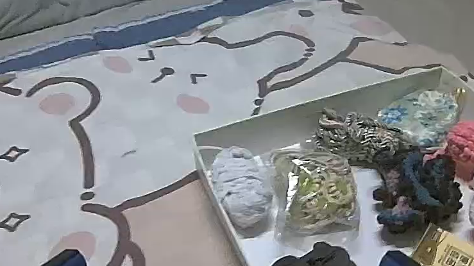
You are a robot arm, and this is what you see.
In image terms, the vertical direction the dark blue scrunchie near [420, 190] must move to reach the yellow packet is down.
Horizontal move in the image needed to bring the grey scrunchie near [244, 193] to the yellow packet: right.
Left/right direction to push the dark blue scrunchie near [420, 190] to the grey scrunchie near [244, 193]: left.
Looking at the image, the grey scrunchie near [244, 193] is positioned relative to the yellow packet in this vertical direction: up.
